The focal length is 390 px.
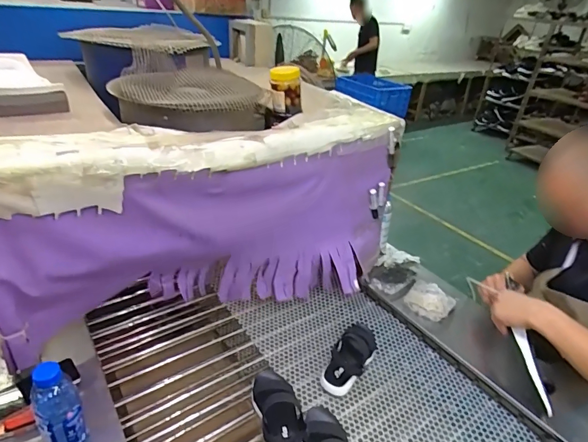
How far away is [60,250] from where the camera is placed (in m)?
0.737

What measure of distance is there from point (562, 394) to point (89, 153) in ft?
3.663

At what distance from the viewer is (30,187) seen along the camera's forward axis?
2.119 feet

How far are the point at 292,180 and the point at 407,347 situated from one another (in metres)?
0.561

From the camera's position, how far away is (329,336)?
106.7cm

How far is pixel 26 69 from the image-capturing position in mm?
1116

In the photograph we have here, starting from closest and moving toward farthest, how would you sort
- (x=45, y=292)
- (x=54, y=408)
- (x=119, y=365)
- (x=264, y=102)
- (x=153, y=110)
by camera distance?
(x=54, y=408) < (x=45, y=292) < (x=153, y=110) < (x=264, y=102) < (x=119, y=365)

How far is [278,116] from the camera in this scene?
3.343ft

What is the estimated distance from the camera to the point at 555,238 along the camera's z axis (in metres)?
1.183

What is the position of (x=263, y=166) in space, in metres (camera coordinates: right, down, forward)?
(-0.068, -0.122, 0.862)

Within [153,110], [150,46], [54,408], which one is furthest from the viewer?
[150,46]

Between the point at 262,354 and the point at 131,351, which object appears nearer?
the point at 262,354

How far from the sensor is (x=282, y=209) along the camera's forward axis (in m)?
0.955

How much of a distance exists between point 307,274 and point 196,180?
46.8 cm

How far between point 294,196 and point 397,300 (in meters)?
0.482

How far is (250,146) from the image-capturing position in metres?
0.825

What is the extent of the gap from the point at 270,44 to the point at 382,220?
989 mm

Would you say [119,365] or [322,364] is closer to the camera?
[322,364]

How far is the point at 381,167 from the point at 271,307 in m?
0.509

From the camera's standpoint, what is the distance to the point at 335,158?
0.970 m

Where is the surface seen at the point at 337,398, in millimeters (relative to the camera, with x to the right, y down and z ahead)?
(101, 414, 906)

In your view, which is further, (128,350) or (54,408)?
(128,350)

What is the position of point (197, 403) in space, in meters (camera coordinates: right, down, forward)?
(-0.250, 0.473, 1.005)
